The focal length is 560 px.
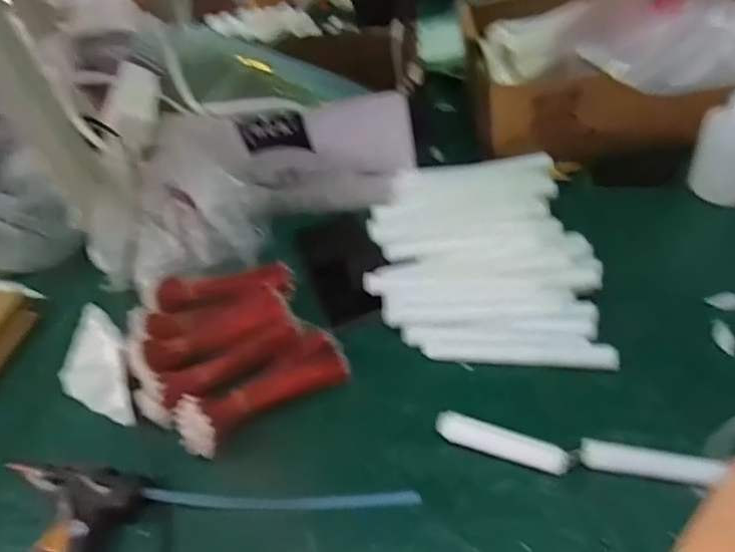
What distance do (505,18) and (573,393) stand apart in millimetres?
469

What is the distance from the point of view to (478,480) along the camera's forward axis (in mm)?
401

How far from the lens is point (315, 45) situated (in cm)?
68.2

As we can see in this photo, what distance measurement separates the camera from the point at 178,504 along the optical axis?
42.3 cm

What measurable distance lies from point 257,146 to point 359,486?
1.145ft

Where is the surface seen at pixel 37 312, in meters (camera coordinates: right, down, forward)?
(-0.351, 0.039, 0.605)

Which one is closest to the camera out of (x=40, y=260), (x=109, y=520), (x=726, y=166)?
(x=109, y=520)

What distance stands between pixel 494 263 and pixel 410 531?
237 millimetres

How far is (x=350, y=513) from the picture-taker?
0.404 meters

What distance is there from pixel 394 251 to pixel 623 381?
226mm

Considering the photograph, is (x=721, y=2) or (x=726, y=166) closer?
(x=721, y=2)

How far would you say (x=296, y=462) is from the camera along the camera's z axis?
1.423ft

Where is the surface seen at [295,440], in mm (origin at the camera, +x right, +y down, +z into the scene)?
(-57, 129, 443)

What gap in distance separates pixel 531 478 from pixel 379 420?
4.74 inches

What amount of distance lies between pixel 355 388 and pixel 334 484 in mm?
77

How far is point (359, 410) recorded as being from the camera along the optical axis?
1.478 ft

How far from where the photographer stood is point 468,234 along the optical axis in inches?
20.32

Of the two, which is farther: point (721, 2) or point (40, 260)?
point (40, 260)

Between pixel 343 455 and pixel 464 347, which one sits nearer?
pixel 343 455

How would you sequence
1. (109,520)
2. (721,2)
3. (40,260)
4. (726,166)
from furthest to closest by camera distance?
1. (40,260)
2. (726,166)
3. (721,2)
4. (109,520)

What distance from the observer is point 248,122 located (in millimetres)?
558

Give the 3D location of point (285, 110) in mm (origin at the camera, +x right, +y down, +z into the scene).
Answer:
(-80, -161, 551)

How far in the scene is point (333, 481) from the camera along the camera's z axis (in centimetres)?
42.1
